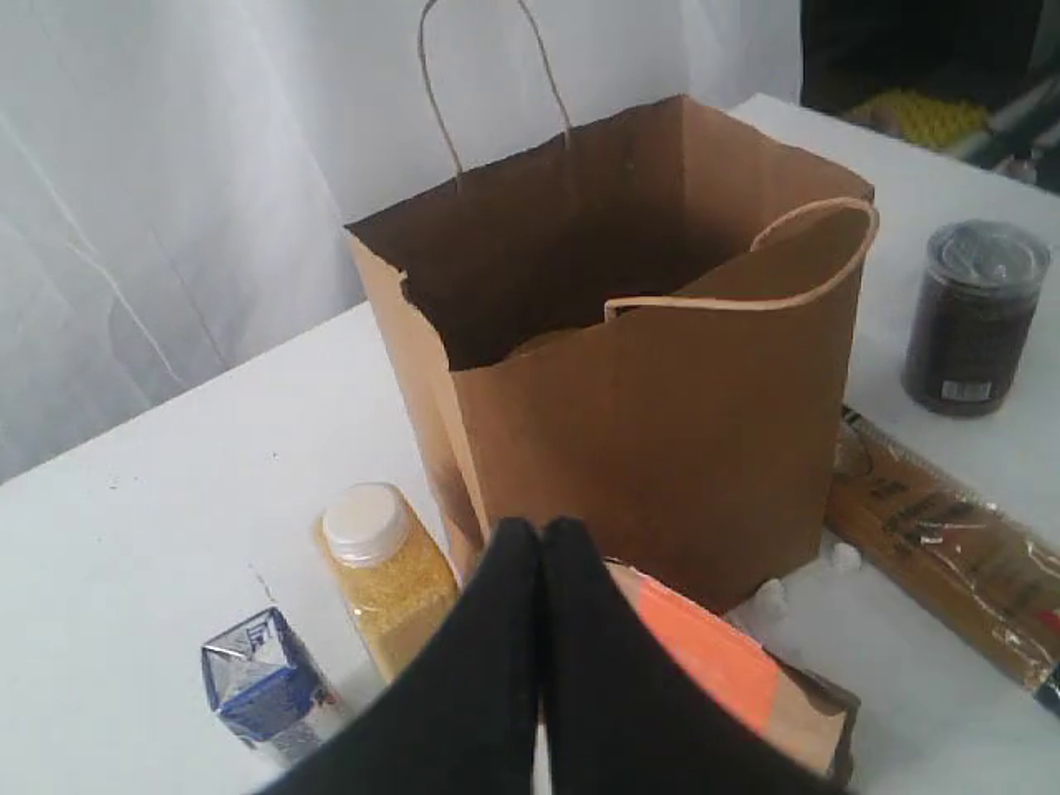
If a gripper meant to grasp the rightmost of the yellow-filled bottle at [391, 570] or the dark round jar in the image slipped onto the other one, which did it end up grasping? the yellow-filled bottle
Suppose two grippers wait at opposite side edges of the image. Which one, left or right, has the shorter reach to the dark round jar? right
